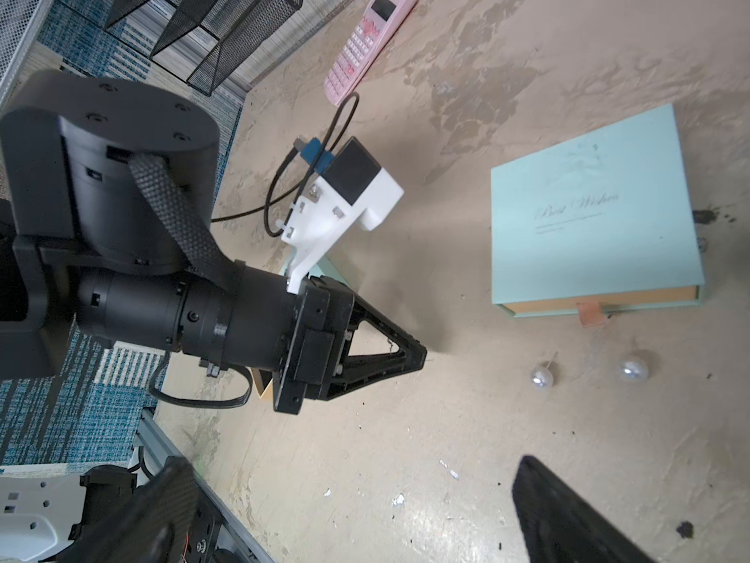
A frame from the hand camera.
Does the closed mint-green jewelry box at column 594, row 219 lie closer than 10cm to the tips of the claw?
No.
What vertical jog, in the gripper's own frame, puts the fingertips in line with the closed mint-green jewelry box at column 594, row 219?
4.0cm up.
